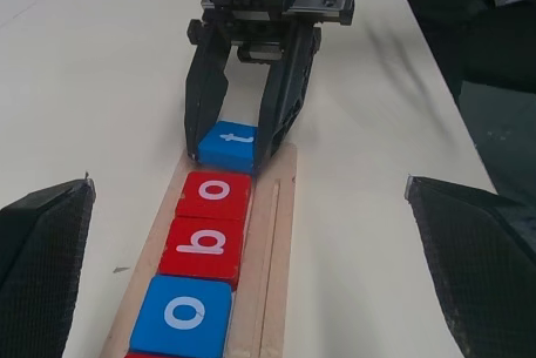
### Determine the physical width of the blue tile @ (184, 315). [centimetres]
2.8 centimetres, roughly.

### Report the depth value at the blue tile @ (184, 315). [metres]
The depth is 0.147 metres.

